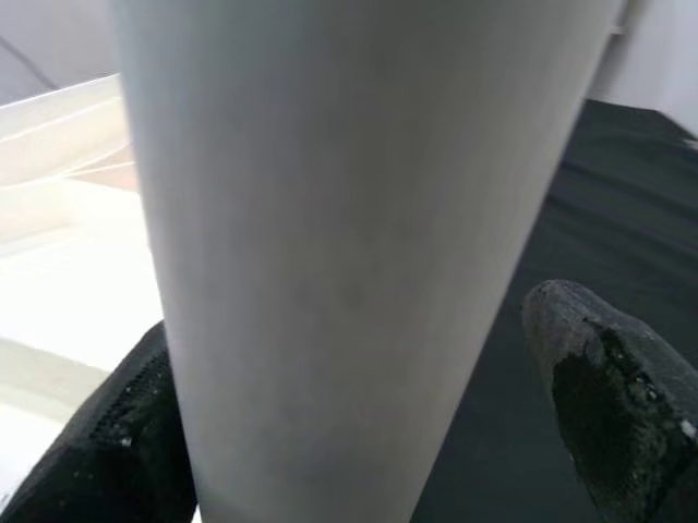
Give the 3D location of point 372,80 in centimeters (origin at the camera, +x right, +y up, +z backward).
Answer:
(0.2, 1.6, -3.9)

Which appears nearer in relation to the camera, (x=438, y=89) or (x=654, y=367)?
(x=438, y=89)

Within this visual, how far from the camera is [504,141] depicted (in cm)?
4.7

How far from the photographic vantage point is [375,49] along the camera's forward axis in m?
0.04

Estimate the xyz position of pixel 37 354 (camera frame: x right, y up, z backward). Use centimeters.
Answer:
(-13.9, -4.3, -19.5)

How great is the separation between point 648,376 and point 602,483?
0.02m

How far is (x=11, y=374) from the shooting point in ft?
0.64

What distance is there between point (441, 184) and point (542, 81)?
0.02 metres

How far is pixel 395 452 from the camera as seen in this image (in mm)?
66

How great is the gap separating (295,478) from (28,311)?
0.23m

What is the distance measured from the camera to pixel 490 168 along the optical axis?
48 mm

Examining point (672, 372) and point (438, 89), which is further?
point (672, 372)

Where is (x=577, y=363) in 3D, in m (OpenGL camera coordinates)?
(0.039, -0.018, -0.075)

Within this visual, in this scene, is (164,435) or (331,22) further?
(164,435)

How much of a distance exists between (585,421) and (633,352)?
0.59 inches

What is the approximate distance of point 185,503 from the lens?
68 millimetres

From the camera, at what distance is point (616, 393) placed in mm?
66

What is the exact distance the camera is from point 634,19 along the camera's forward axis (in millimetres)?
853

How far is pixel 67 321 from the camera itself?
22.4 centimetres
